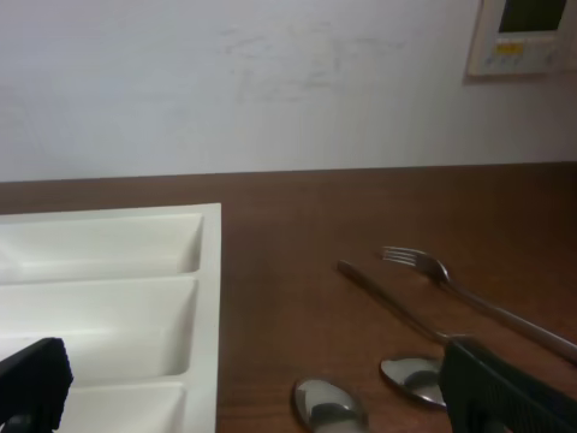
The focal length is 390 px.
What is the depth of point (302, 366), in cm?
29.8
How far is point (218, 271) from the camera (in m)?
0.31
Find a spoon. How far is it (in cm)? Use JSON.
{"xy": [332, 413], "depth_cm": 26.3}
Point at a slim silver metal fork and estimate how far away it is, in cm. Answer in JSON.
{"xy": [404, 256], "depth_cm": 41.2}
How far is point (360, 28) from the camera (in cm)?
52.1
